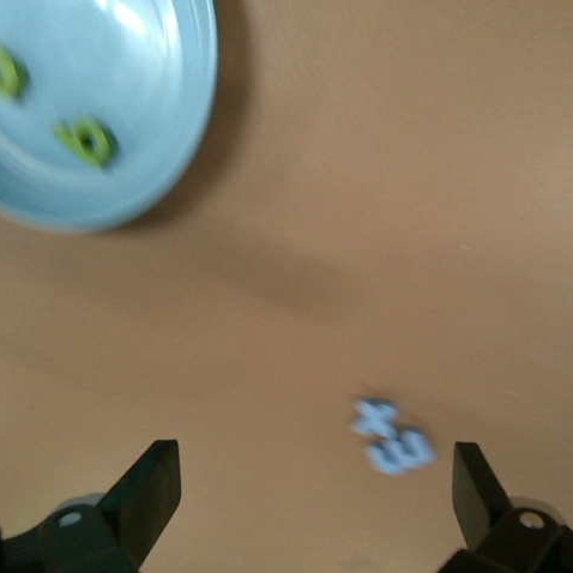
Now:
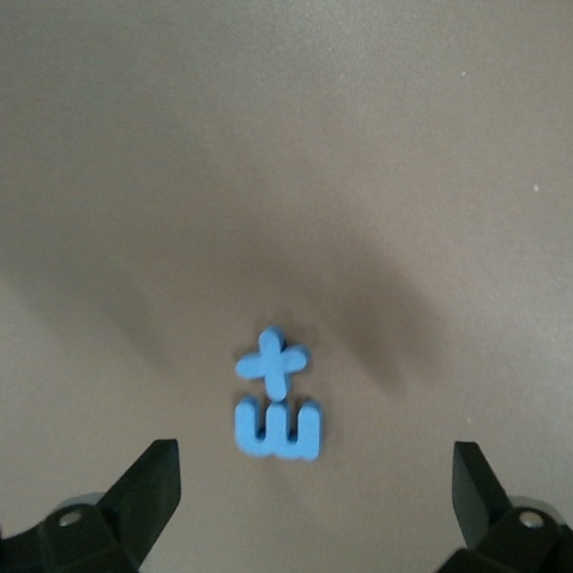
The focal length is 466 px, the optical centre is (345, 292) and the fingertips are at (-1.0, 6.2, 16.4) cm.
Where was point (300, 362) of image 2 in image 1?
[393, 412]
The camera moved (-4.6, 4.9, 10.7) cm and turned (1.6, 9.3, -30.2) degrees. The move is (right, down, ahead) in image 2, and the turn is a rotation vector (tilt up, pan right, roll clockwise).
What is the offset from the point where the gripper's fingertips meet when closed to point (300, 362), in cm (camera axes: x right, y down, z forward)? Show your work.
Same point in image 1: (393, 412)
Lens distortion: small
With the camera's turn undone = (393, 412) rotated by (-1.6, -9.3, 30.2) degrees = (249, 415)
Parallax in y = 415 - 362 = 53 px
Pixels from centre = 415 - 292 = 123 px
Depth = (focal length × move down - pixels from centre × move ahead) / parallax = (466 × 4.9 - 123 × 10.7) / 53 = (2283.4 - 1316.1) / 53 = 967.3 / 53 = 18.3 cm
Right of the camera = (x - centre x) × depth / focal length = (300 - 345) × 18.3 / 466 = -1.8 cm
Down from the camera = (y - centre y) × depth / focal length = (362 - 292) × 18.3 / 466 = 2.7 cm
Offset = (right, down, depth) - fingertips = (-1.8, 2.7, 18.3) - (-1.0, 6.2, 16.4) = (-0.8, -3.5, 1.9) cm
Between the fingers? no
